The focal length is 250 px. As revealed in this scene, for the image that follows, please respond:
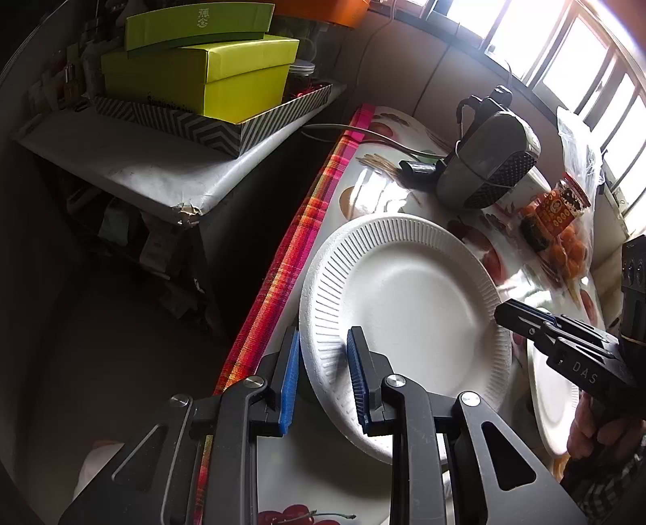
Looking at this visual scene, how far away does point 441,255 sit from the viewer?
183 millimetres

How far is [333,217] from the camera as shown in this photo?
7.44 inches

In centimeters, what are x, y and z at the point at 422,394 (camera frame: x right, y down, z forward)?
(3.4, 4.1, 7.0)

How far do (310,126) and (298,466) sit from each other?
0.361 m

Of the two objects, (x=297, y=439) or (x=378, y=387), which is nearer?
(x=378, y=387)

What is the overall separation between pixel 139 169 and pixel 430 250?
271 millimetres

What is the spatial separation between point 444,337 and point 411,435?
0.394 feet

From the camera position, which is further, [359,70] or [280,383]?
[359,70]

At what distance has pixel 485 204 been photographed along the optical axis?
24.2 centimetres

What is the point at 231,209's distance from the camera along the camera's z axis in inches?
10.89

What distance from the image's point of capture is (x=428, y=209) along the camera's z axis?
234mm

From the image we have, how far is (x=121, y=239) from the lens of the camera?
1.238ft

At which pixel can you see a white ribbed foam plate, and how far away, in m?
(403, 299), 0.161 m

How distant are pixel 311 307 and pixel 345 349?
0.097ft

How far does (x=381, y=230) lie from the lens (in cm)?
17.0

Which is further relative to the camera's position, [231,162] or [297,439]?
[231,162]

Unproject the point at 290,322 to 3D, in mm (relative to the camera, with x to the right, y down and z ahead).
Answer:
(-18, 29, 141)

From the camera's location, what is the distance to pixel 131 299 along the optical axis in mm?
653
